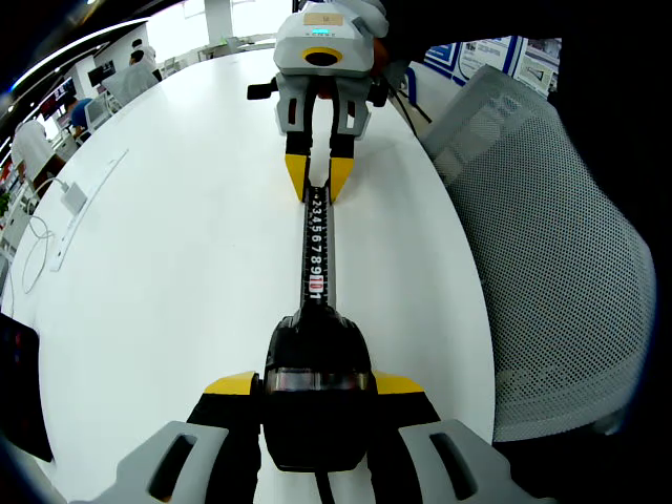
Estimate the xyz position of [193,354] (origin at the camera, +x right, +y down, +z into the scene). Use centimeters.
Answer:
(-10.2, 7.0, 14.6)

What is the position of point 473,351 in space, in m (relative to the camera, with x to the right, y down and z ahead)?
(0.135, 0.077, 0.157)

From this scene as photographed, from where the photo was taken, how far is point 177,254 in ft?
0.610

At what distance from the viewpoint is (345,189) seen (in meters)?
0.233

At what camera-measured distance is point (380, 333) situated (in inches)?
6.45

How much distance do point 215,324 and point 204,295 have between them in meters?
0.029

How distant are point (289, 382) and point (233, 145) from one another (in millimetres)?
318

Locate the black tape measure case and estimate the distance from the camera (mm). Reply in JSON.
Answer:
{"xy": [317, 404], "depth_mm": 67}

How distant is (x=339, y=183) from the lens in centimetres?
19.8

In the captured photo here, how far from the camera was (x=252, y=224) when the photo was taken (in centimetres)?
20.5

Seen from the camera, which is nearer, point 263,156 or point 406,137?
point 263,156

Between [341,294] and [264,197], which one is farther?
[264,197]

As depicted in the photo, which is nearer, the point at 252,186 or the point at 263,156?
the point at 252,186

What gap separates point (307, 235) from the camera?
0.194 m

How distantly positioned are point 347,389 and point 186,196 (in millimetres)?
261

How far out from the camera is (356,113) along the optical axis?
0.163m

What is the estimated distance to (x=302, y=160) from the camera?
186mm

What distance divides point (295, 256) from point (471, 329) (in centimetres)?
17.6
